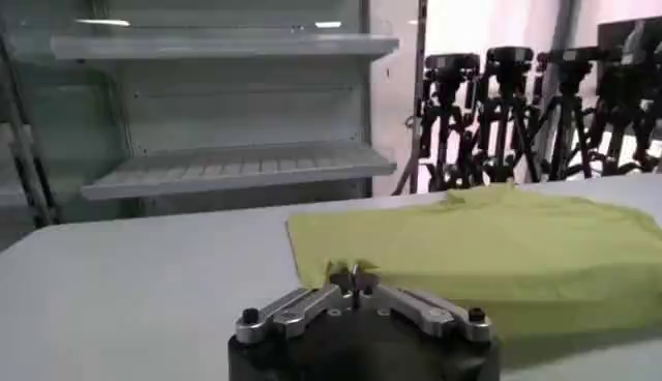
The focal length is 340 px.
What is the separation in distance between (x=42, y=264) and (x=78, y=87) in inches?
30.46

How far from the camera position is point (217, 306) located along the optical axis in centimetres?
33.6

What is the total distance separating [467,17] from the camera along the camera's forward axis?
1541mm

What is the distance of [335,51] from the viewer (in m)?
0.94

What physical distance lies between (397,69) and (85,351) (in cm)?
133.2

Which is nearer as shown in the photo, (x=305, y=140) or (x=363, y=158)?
(x=363, y=158)

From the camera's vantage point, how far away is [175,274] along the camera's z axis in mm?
392

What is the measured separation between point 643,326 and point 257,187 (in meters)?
1.20

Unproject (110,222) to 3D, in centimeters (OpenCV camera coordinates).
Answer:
(-35.0, 4.3, 53.5)

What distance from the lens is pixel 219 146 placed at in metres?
1.30

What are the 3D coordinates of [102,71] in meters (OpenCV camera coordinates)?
(-0.751, -0.402, 1.110)

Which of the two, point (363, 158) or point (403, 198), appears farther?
point (363, 158)

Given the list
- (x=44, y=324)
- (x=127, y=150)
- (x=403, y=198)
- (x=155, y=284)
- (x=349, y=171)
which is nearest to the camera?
(x=44, y=324)

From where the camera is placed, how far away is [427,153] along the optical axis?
134.4 cm

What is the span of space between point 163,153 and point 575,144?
163.0 centimetres

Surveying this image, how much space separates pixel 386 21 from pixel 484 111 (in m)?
0.52

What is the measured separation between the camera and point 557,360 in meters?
0.26

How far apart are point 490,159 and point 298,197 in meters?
0.76

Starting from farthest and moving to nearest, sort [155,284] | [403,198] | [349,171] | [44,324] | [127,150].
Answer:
[127,150] → [349,171] → [403,198] → [155,284] → [44,324]

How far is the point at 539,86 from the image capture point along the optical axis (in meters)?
1.45

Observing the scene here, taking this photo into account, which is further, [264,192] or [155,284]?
[264,192]

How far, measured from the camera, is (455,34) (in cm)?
155.2

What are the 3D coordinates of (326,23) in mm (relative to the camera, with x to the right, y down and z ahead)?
(-21, -638, 1266)
